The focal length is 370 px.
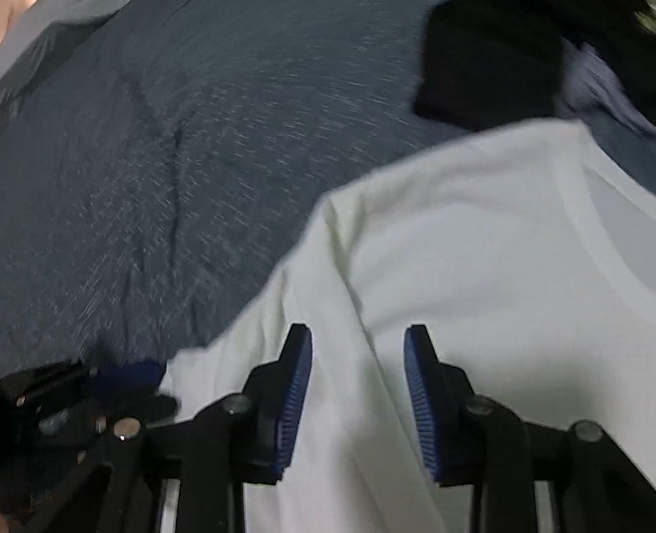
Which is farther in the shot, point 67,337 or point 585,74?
point 67,337

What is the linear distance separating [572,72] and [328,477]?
1.145ft

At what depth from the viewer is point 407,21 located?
308 mm

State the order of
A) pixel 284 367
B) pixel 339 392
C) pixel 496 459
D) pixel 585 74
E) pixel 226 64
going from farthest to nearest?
pixel 226 64, pixel 585 74, pixel 339 392, pixel 284 367, pixel 496 459

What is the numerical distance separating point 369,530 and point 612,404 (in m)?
0.146

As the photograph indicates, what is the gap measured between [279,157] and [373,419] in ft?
0.656

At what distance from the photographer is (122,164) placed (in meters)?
0.330

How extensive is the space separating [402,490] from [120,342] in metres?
0.218

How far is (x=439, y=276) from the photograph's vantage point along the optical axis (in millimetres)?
196

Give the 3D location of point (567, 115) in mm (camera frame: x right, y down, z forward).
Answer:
(188, -118, 225)

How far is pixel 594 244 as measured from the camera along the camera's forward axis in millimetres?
182

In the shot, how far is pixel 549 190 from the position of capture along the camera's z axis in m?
0.198

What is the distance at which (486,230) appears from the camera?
0.201 m

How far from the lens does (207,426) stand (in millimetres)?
73

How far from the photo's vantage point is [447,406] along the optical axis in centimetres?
7.8

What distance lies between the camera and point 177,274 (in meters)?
0.253

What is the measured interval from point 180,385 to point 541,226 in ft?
0.809

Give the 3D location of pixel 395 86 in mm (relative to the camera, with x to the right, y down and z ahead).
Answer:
(54, -147, 271)

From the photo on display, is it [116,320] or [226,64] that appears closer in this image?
[116,320]

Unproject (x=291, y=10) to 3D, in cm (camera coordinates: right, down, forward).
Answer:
(-5.2, -31.8, 37.5)

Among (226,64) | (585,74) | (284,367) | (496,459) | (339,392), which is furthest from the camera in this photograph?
(226,64)

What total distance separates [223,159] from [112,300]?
0.150 m

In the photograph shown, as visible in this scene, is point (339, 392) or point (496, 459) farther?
point (339, 392)
